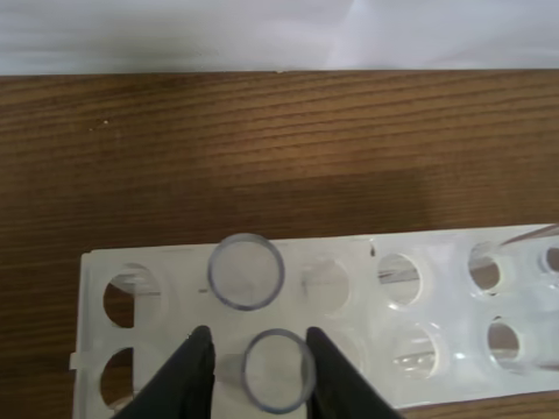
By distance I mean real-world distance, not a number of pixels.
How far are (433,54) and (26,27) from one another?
0.26 m

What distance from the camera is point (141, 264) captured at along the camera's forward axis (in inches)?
4.59

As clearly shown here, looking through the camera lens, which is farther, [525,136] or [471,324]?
[525,136]

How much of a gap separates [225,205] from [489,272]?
13.7cm

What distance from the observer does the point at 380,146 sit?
253 mm

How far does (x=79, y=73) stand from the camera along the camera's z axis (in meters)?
0.23

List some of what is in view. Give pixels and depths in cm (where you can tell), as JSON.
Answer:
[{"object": "rack", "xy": [404, 281], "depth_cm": 13.0}, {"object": "clear test tube", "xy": [277, 370]}]

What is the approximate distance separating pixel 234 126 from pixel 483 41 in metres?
0.18

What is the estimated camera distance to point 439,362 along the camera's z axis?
0.404 ft

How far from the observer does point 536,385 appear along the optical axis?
0.12 meters

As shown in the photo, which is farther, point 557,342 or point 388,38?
point 388,38

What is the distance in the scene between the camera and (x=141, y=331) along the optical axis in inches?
4.37

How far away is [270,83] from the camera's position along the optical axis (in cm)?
25.6

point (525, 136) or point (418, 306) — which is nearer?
point (418, 306)

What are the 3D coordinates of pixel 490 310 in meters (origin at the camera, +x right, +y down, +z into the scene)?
(0.071, 0.034, 0.131)

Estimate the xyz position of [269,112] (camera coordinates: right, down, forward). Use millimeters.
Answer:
(-7, -64, 247)

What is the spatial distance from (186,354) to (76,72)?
0.740 feet

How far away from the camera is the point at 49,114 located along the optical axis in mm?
223
